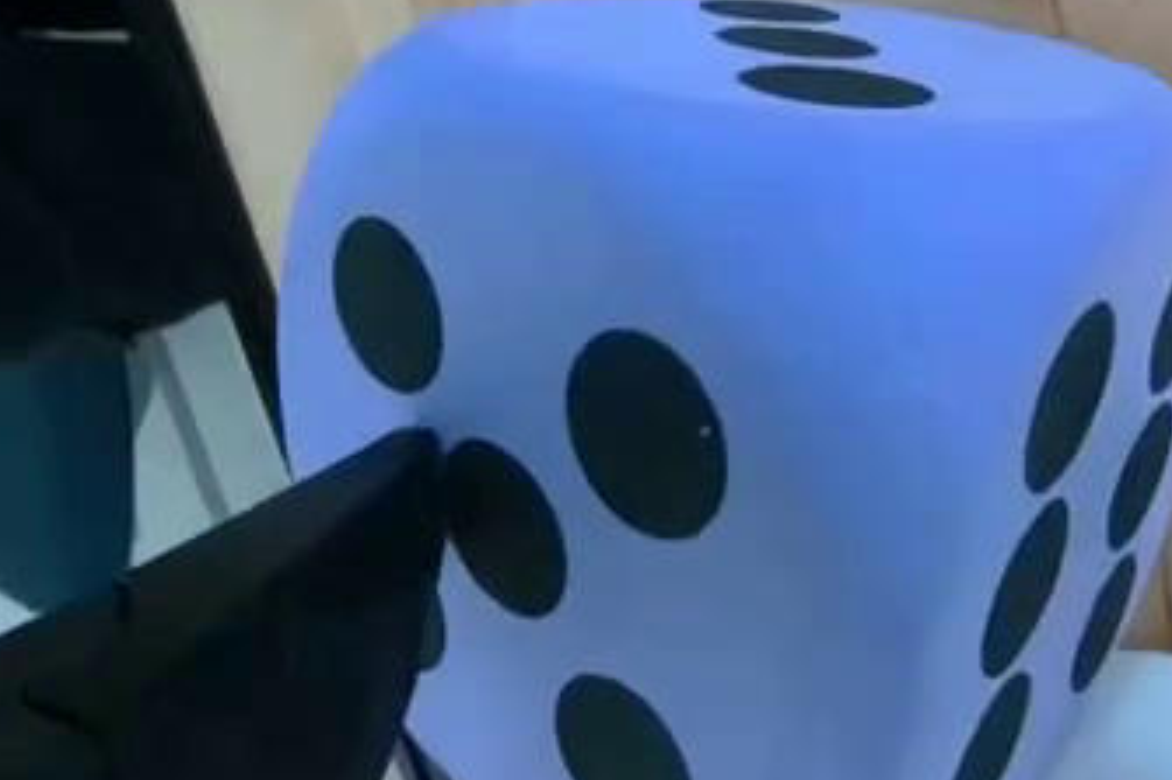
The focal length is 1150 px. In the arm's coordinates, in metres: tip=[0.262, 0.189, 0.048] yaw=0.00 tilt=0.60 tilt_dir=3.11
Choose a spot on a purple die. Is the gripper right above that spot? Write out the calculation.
Purple die: at (757, 372)
Going straight down, the gripper lands at: (860, 486)
Gap right in the image ~ 0.006 m, after correcting for the viewing angle (in raw pixels, the point is left of the landing spot)
Gap up in the image ~ 0.023 m
Image right, in the arm's axes = (cos(yaw), sin(yaw)) = (cos(0.00), sin(0.00)) = (1.000, 0.000)
Image up, in the arm's axes = (-sin(yaw), cos(yaw)) = (0.000, 1.000)
Move = gap right * image right + gap up * image up = 0.006 * (1.000, 0.000) + 0.023 * (0.000, 1.000) = (0.006, 0.023) m
Target = tip + move = (0.262, 0.189) + (0.006, 0.023) = (0.268, 0.212) m
Length of the move = sqrt(0.006**2 + 0.023**2) = 0.024 m
Lined up (within 0.02 m)? 0.024 >= 0.02, so no
